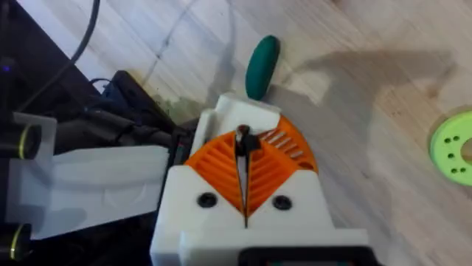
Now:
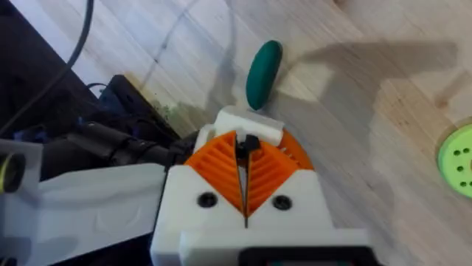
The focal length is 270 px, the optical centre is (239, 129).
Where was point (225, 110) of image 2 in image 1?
[225, 95]
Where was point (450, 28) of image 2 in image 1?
[439, 22]
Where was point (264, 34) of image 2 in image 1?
[263, 30]
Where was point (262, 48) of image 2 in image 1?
[261, 42]
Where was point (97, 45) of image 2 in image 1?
[101, 42]
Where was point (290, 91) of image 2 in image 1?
[290, 86]
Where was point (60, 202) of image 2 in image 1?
[72, 173]
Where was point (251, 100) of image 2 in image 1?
[251, 92]
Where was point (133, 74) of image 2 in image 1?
[135, 70]
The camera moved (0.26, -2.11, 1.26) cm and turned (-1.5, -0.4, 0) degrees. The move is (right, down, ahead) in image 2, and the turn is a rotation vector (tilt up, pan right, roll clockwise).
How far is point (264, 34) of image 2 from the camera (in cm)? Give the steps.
In image 1: (263, 30)
Lens distortion: small
Without the rotation = (263, 30) rotated by (1.5, 0.4, 0) degrees = (265, 22)
Parallax in y = 22 - 34 = -12 px
Pixels from centre = 22 - 129 = -107 px
Depth = (focal length * move down - pixels from centre * move ahead) / parallax = (270 * (-2.11) - (-107) * 1.26) / (-12) = (-569.7 - (-134.82)) / (-12) = -434.88 / (-12) = 36.2 cm
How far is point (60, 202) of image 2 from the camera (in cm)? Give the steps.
In image 1: (72, 173)
Lens distortion: small
Without the rotation = (72, 173) rotated by (1.5, 0.4, 0) degrees = (75, 166)
Parallax in y = 166 - 202 = -36 px
Pixels from centre = 166 - 129 = 37 px
Depth = (focal length * move down - pixels from centre * move ahead) / parallax = (270 * (-2.11) - 37 * 1.26) / (-36) = (-569.7 - 46.62) / (-36) = -616.32 / (-36) = 17.1 cm
